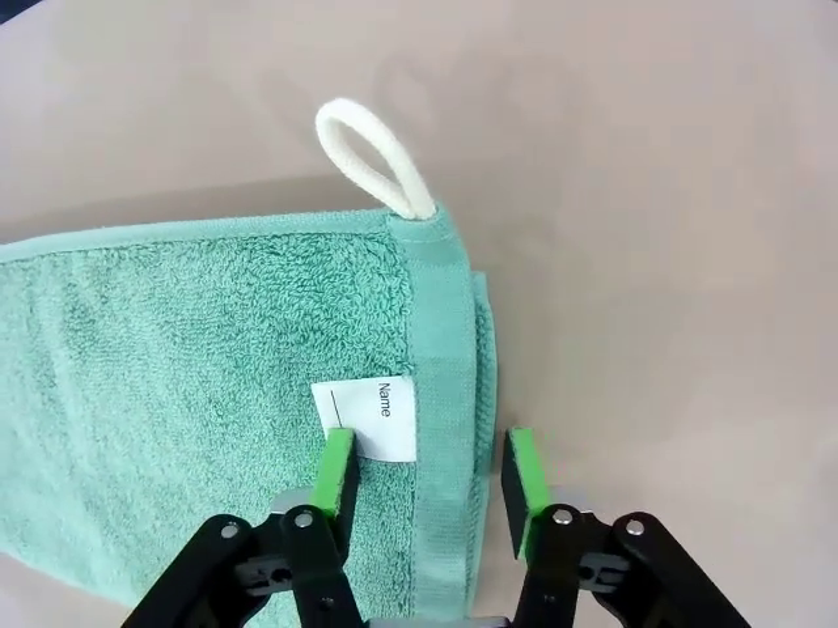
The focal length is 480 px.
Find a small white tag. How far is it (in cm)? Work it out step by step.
Position in the image: (376, 406)
Opposite edges: (321, 422), (414, 418)
Span in pixels = √((414 - 321)² + (422 - 418)²) = 93 px
Physical span ≈ 3.0 cm
Distance from the camera = focal length · physical span / span in pixels = 480 · 3.0 / 93 = 15.5 cm
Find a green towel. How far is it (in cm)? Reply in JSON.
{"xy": [166, 347], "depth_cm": 14.5}
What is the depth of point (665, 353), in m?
0.143
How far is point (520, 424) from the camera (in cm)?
15.2
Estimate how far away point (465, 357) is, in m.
0.129
